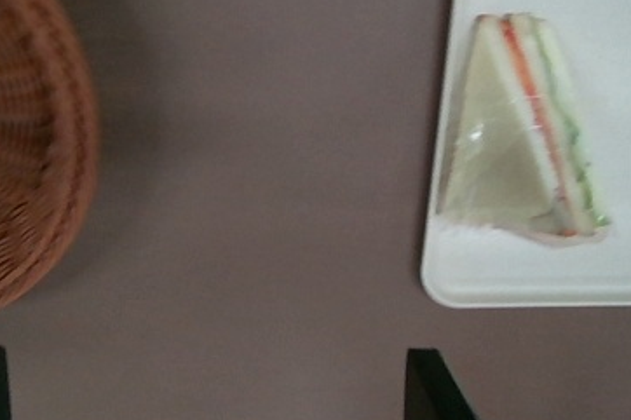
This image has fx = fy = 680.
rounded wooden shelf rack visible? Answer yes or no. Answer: no
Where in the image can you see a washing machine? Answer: not in the image
